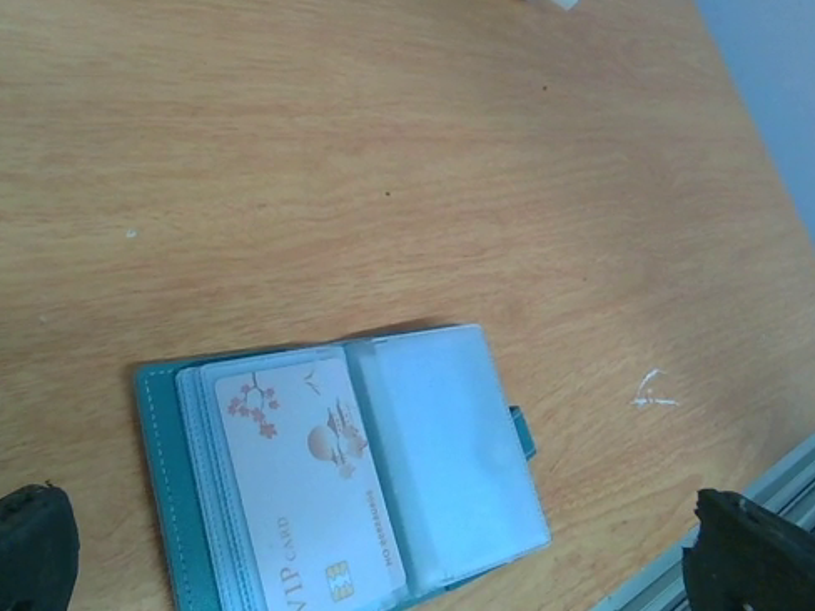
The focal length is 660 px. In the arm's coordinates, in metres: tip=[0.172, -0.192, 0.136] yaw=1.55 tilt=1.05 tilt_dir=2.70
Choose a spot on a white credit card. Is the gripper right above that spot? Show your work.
White credit card: pixel (319, 526)
Where the gripper would land: (121, 569)
Offset right in the picture ≈ 0.059 m
Offset up in the picture ≈ 0.016 m
Picture right, in the arm's axes = (cos(yaw), sin(yaw)) = (cos(1.55), sin(1.55)) = (0.021, 1.000)
Picture up, in the arm's axes = (-sin(yaw), cos(yaw)) = (-1.000, 0.021)
Move = offset right * picture right + offset up * picture up = 0.059 * (0.021, 1.000) + 0.016 * (-1.000, 0.021) = (-0.015, 0.059) m
Goal = tip + move = (0.172, -0.192) + (-0.015, 0.059) = (0.157, -0.133) m
Distance to move = sqrt((-0.015)^2 + 0.059^2) = 0.061 m
Lined up (within 0.02 m)? 0.061 >= 0.02, so no
